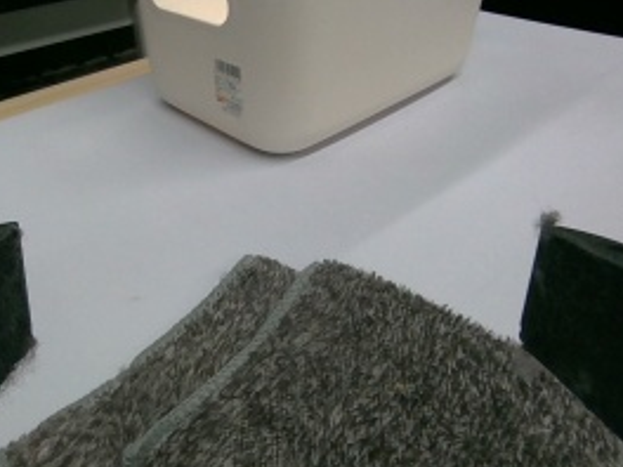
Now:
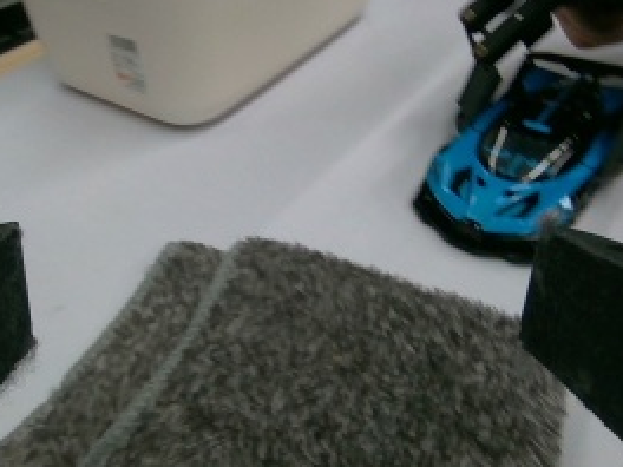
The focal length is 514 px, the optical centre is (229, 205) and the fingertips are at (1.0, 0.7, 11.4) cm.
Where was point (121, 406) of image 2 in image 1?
[184, 394]
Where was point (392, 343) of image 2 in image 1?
[457, 382]
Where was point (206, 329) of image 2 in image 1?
[274, 336]
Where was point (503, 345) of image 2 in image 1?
[574, 403]
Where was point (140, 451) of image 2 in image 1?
[199, 436]
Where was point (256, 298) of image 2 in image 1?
[326, 316]
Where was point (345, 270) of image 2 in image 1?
[417, 304]
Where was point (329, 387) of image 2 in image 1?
[388, 413]
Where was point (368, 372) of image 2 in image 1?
[428, 406]
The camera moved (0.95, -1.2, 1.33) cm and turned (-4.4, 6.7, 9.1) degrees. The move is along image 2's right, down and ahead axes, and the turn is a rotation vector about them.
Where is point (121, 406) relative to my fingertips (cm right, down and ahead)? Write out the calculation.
Match in image 1: (184, 394)
Lens distortion: small
Corrected for the turn = (184, 394) rotated by (4.4, -6.7, -9.1) degrees = (152, 362)
Parallax in y = 362 - 406 = -44 px
Pixels from centre = 362 - 205 = 157 px
Depth = (focal length * move down - pixels from centre * move ahead) / parallax = (514 * (-1.2) - 157 * 1.33) / (-44) = (-616.8 - 208.81) / (-44) = -825.61 / (-44) = 18.8 cm
Right of the camera = (x - centre x) * depth / focal length = (121 - 229) * 18.8 / 514 = -4.0 cm
Down from the camera = (y - centre y) * depth / focal length = (406 - 205) * 18.8 / 514 = 7.4 cm
Offset = (right, down, depth) - fingertips = (-4.0, 7.4, 18.8) - (1.0, 0.7, 11.4) = (-5.0, 6.7, 7.4) cm
Between the fingers? no
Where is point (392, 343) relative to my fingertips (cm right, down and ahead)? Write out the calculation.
Match in image 1: (457, 382)
Lens distortion: small
Corrected for the turn = (457, 382) rotated by (4.4, -6.7, -9.1) degrees = (405, 301)
Parallax in y = 301 - 343 = -42 px
Pixels from centre = 301 - 205 = 96 px
Depth = (focal length * move down - pixels from centre * move ahead) / parallax = (514 * (-1.2) - 96 * 1.33) / (-42) = (-616.8 - 127.68) / (-42) = -744.48 / (-42) = 17.7 cm
Right of the camera = (x - centre x) * depth / focal length = (392 - 229) * 17.7 / 514 = 5.6 cm
Down from the camera = (y - centre y) * depth / focal length = (343 - 205) * 17.7 / 514 = 4.8 cm
Offset = (right, down, depth) - fingertips = (5.6, 4.8, 17.7) - (1.0, 0.7, 11.4) = (4.6, 4.1, 6.3) cm
Between the fingers? no
